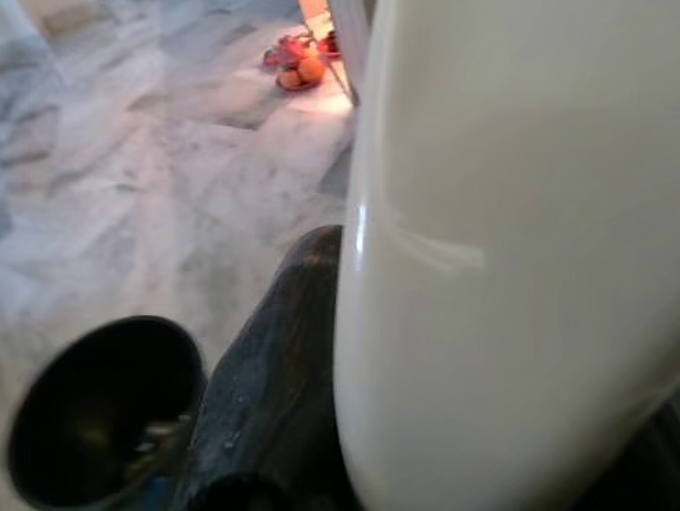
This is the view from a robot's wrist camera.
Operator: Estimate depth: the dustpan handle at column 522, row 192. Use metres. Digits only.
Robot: 0.054
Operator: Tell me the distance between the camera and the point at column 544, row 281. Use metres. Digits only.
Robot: 0.056
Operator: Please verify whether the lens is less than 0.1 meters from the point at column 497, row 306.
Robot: yes
